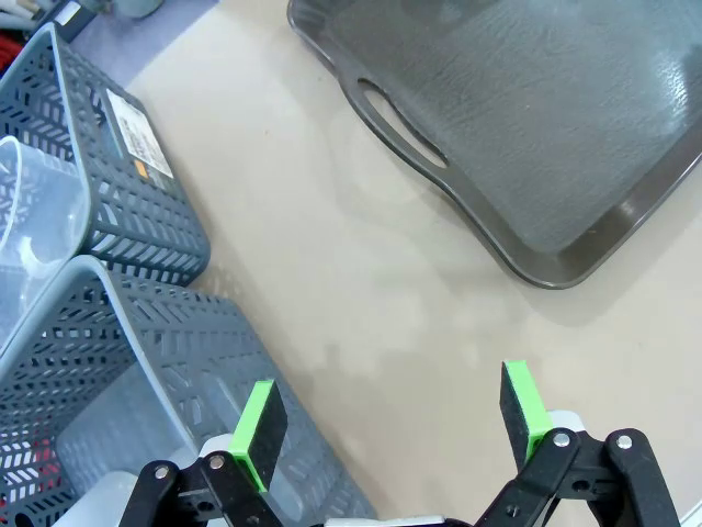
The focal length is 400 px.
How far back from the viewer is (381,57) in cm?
26.2

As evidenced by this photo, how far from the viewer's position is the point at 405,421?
0.239m

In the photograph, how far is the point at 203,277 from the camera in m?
0.281

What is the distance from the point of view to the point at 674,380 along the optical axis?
0.198 m

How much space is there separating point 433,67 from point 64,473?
1.642ft

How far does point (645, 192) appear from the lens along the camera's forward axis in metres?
0.201

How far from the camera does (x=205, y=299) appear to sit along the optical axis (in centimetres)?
23.1

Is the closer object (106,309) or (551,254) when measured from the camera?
(106,309)

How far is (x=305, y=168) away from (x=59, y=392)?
254mm

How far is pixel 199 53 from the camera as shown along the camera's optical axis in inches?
12.11

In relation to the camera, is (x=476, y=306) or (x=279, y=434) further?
(x=476, y=306)

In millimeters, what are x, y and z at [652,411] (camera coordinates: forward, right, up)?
(200, 198, -94)

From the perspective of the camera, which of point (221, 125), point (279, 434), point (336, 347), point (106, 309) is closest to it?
point (279, 434)

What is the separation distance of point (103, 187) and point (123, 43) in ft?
7.096

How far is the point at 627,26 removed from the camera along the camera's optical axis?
0.218 metres

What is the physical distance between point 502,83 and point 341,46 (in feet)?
0.402

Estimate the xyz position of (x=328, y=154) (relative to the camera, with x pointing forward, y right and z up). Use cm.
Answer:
(26.7, -1.8, 8.0)

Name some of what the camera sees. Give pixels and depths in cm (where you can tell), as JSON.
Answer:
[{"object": "tray", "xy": [527, 121], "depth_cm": 23.4}, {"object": "clear vessel", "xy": [31, 226]}]
